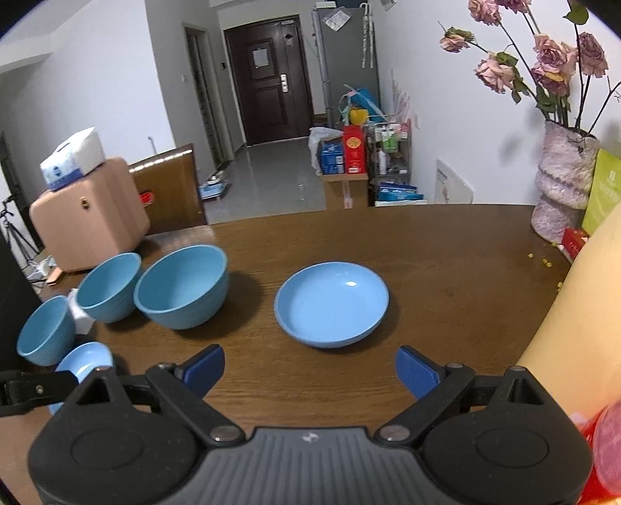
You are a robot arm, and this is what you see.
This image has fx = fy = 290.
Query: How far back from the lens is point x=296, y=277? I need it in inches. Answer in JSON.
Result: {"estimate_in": 16.2}
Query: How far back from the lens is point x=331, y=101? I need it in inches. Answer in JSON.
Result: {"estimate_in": 96.4}
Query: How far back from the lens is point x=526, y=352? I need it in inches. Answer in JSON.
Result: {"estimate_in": 8.2}
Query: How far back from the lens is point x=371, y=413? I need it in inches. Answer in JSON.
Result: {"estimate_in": 10.8}
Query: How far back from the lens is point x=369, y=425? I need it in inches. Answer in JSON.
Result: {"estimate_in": 10.4}
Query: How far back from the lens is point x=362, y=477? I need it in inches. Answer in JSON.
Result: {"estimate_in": 1.7}
